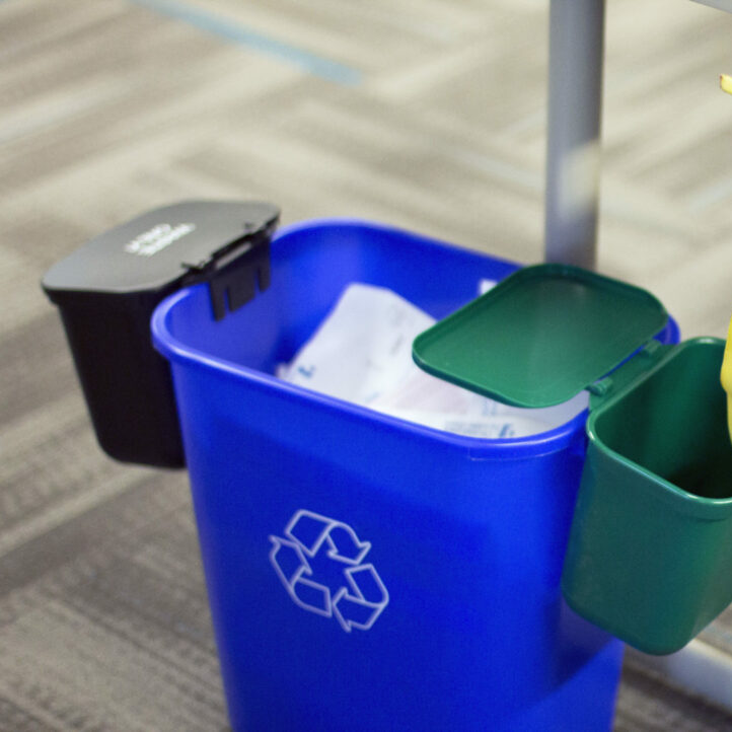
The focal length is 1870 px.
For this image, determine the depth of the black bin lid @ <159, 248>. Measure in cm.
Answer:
around 138.0 cm
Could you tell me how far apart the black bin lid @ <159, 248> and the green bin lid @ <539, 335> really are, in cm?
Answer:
around 30.0 cm
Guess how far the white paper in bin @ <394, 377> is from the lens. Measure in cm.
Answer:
around 139.8 cm
